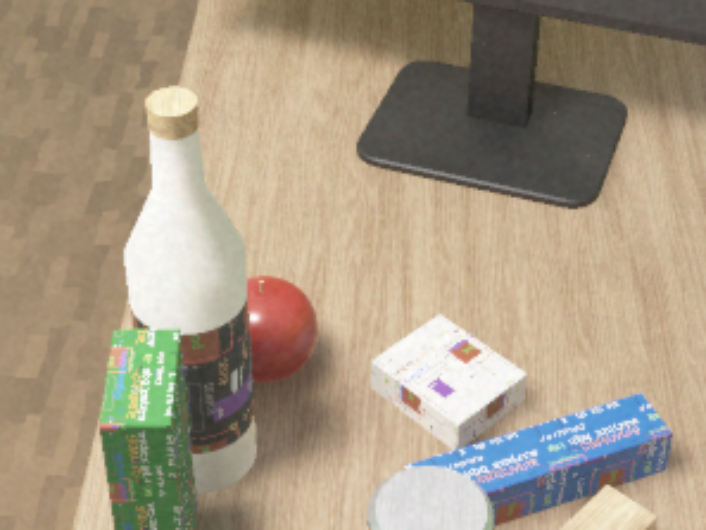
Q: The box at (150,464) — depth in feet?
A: I'd say 2.9 feet.
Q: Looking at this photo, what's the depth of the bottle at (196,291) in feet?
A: Somewhere near 3.0 feet.
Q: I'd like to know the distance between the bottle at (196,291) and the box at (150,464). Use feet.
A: It's about 0.4 feet.
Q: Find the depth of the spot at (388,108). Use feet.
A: 4.5 feet or so.
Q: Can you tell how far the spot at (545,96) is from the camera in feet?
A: 4.5 feet, roughly.
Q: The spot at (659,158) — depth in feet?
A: 4.4 feet, roughly.
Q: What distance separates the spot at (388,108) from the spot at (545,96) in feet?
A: 0.5 feet or so.
